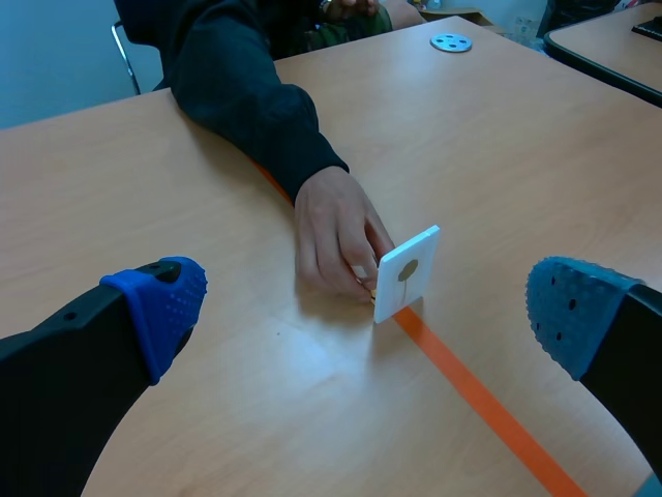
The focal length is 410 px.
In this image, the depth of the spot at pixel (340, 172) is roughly 0.384m.
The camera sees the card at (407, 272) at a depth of 0.323m.
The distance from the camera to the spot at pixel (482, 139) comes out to 0.518m.
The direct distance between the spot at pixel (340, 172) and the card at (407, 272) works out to 0.122m.
